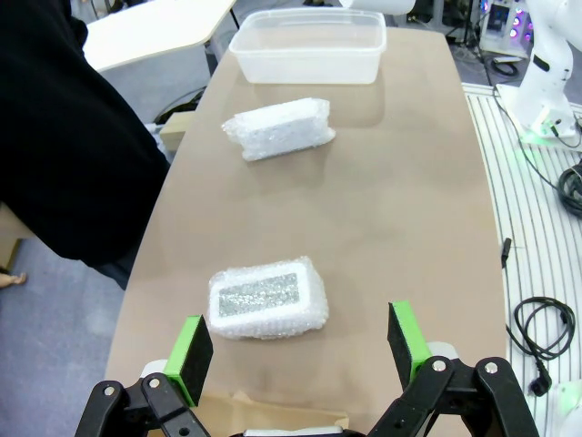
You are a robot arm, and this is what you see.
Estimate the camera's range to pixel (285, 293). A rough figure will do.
16in
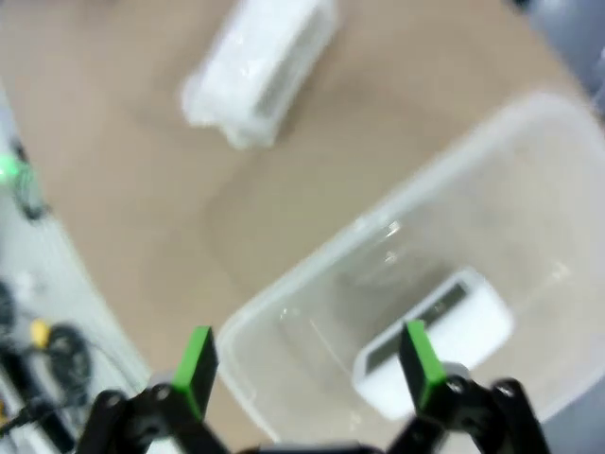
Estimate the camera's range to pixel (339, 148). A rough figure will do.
12in
